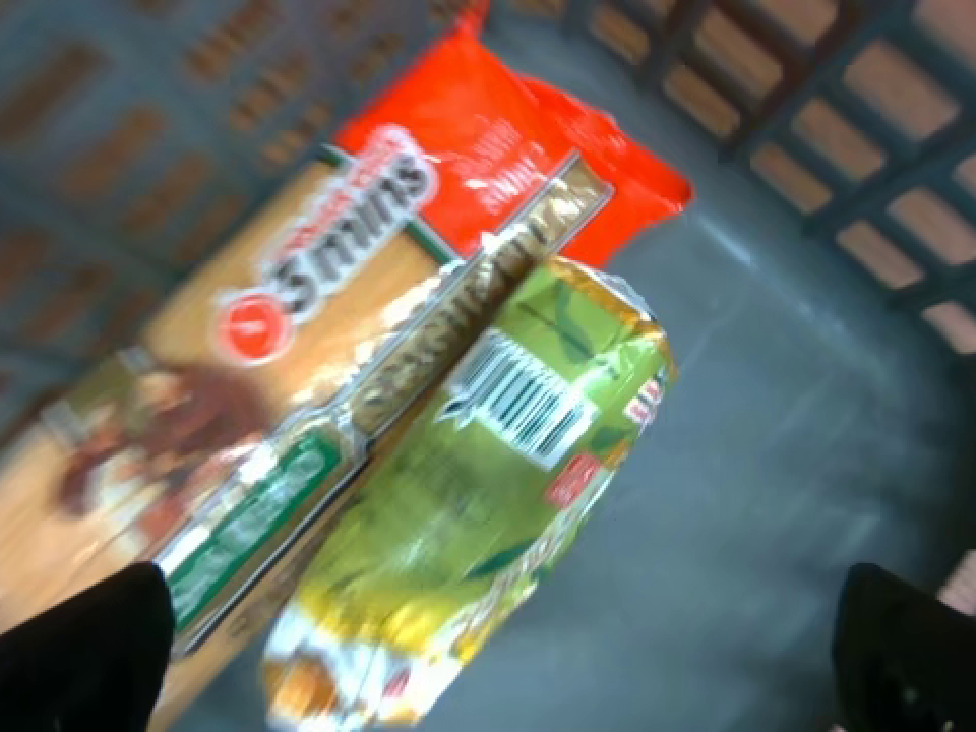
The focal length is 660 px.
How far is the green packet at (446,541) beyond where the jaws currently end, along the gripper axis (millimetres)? 52mm
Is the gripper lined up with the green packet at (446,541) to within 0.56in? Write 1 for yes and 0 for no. 0
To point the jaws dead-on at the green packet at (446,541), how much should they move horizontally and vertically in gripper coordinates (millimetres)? left 10mm / down 34mm
